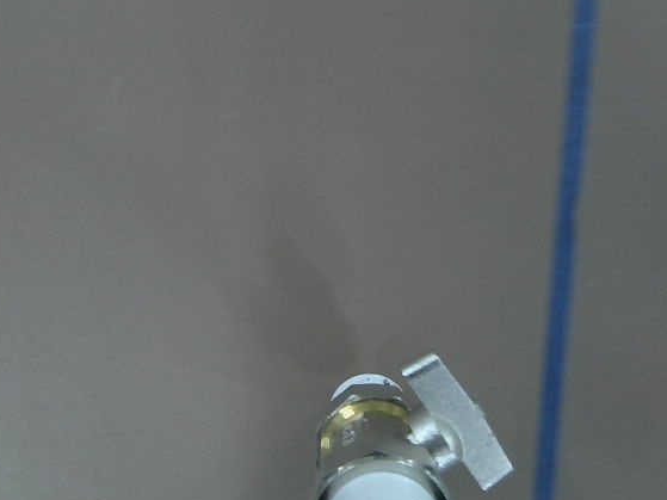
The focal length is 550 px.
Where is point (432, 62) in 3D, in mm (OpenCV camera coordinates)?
(48, -91, 265)

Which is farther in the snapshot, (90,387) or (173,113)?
(90,387)

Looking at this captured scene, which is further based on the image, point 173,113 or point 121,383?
point 121,383

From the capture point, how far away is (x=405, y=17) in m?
0.262

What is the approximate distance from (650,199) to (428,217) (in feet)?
0.373

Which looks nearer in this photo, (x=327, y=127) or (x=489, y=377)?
(x=327, y=127)

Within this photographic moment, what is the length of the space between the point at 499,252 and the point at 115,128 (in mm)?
198

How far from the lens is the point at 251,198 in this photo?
0.273 meters

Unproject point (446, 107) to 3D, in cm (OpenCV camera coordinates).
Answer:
(5.5, -6.9, 26.9)

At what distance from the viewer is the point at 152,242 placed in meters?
0.275

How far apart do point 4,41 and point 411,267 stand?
22.2 cm

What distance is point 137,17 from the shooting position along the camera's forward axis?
25.9 cm

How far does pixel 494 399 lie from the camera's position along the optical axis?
11.44 inches

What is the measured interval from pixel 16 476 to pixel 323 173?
0.743 ft

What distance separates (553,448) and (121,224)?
251mm

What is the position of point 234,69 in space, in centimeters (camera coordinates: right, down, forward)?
(-4.7, -8.6, 26.3)

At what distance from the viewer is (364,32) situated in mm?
263

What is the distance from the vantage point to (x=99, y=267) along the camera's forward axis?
0.277 meters

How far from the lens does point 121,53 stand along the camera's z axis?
26.1cm

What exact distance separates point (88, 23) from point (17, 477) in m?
0.234

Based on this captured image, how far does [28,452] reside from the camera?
0.960ft
